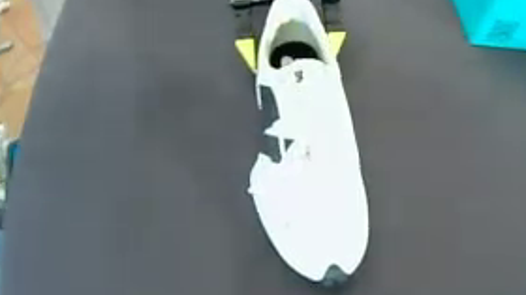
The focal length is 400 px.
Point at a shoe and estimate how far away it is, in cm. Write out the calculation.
Location: (307, 177)
Edges: (261, 149), (354, 132)
Span in the image = sqrt((354 - 261)^2 + (149 - 132)^2) = 95 px
Real span ≈ 9.0 cm
Distance from the camera = focal length * real span / span in the image = 400 * 9.0 / 95 = 37.9 cm
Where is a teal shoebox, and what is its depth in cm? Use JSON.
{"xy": [515, 10], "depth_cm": 42.2}
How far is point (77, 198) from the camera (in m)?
0.416
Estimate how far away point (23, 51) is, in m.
1.429
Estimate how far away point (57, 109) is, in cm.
45.7
